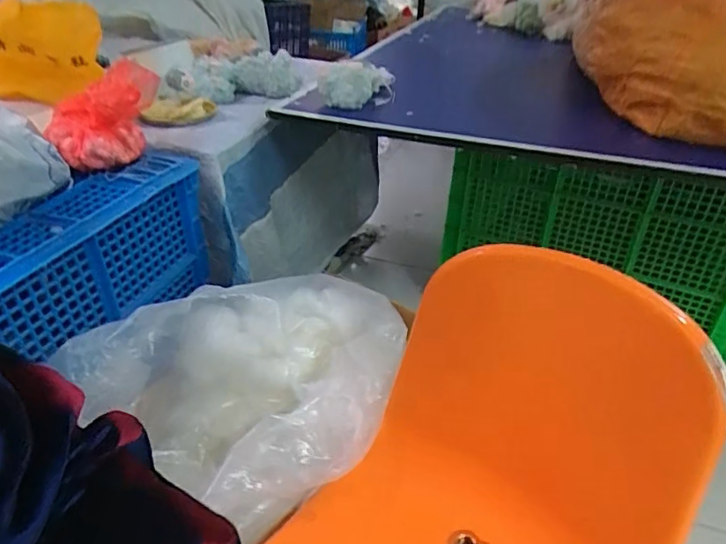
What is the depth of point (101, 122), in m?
0.729
